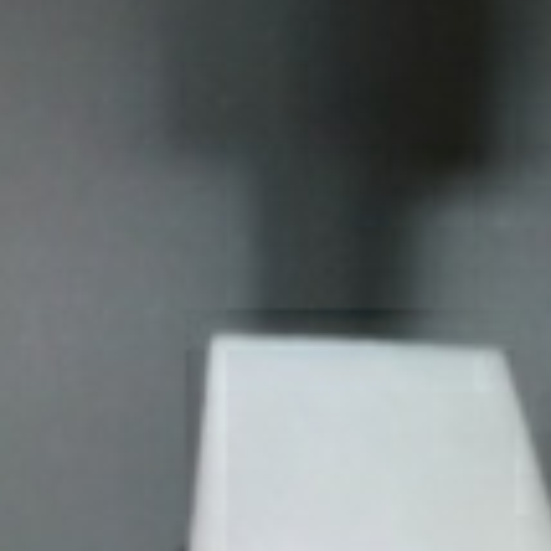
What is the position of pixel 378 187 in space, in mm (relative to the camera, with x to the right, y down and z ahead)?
(14, -7, 110)

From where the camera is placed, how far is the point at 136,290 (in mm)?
117

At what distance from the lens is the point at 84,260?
0.12 metres

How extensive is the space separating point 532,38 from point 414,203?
0.065 feet

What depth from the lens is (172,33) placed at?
0.348 feet

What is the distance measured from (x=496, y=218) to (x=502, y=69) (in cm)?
1.2

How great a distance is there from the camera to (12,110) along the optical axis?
0.363ft

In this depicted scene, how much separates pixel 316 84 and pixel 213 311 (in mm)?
25

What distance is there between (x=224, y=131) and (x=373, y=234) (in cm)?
2.2

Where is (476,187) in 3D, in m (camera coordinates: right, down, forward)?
(0.027, -0.007, 0.109)

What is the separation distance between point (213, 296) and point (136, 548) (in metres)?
0.03

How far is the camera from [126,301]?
0.385 feet

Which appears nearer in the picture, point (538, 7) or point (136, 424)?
point (538, 7)

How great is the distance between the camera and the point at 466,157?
107 mm

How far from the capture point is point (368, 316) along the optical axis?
115 mm

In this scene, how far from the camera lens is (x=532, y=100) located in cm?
10.5

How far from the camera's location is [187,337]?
0.388 ft

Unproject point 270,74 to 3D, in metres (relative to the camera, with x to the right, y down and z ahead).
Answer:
(-0.001, -0.015, 0.106)
